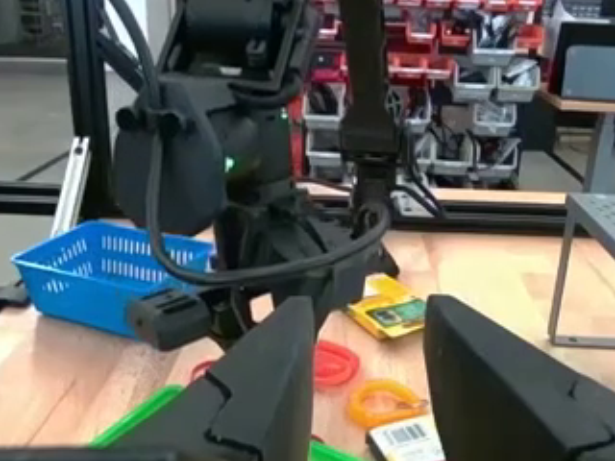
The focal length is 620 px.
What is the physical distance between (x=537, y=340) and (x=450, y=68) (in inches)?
75.08

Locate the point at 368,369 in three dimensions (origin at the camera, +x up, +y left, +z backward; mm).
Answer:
(-113, -49, -509)

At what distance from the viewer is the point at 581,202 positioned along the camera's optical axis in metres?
0.49

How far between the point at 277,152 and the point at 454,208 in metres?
0.51

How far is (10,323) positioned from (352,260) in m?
0.36

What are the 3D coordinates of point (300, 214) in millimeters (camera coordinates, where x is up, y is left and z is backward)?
(11, 4, -393)

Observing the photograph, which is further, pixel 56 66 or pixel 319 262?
pixel 56 66

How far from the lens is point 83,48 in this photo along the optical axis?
2.430 ft

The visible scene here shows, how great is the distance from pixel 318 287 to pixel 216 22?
0.531 ft

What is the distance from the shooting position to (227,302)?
376 millimetres

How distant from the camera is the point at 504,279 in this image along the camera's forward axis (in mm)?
672

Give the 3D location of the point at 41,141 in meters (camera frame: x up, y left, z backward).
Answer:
(0.530, 1.576, -3.635)

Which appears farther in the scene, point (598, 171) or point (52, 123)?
point (52, 123)

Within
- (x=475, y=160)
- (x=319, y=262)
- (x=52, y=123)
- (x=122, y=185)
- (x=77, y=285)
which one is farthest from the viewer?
(x=52, y=123)

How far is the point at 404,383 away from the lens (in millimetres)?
493

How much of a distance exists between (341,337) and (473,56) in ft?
6.35

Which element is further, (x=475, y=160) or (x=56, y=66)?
(x=56, y=66)

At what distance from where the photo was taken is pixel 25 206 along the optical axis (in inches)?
32.14

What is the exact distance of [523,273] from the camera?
0.69 metres

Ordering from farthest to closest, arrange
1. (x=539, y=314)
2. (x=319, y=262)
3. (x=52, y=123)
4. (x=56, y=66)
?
(x=56, y=66) > (x=52, y=123) > (x=539, y=314) > (x=319, y=262)

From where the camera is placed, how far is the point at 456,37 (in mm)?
2281

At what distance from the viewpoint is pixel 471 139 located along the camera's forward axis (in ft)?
7.92

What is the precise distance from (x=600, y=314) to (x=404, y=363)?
0.22m
